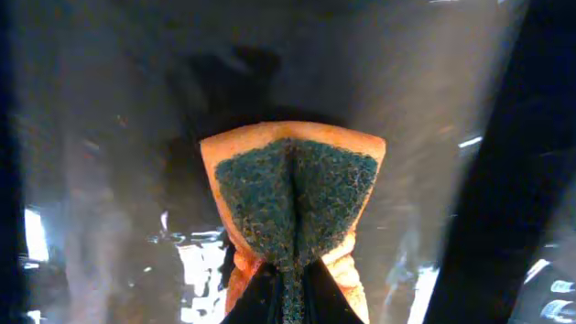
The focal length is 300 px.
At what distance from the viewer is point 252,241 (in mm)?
83

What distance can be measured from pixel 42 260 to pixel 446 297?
0.565 feet

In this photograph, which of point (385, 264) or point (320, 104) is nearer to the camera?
point (320, 104)

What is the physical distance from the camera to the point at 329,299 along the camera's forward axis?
6.3 centimetres

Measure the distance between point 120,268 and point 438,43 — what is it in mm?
157

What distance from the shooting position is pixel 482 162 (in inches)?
4.99

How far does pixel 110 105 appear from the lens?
0.339ft

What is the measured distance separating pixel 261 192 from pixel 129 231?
0.212 feet

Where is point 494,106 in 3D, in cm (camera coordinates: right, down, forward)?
(8.7, -2.3, 12.3)

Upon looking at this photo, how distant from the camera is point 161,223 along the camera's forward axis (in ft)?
0.39

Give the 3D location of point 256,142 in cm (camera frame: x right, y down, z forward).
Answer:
(-0.9, -0.6, 9.0)

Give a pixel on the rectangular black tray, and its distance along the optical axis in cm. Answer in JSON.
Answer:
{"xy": [107, 180], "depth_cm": 10.9}

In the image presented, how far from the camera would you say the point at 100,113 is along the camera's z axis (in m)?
0.10

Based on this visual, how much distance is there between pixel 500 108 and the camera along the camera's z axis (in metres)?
0.12

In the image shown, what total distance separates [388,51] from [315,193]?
6.9 cm

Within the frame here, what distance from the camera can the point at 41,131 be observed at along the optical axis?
3.97 inches

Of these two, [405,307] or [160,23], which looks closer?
[160,23]

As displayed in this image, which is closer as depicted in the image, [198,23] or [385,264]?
[198,23]
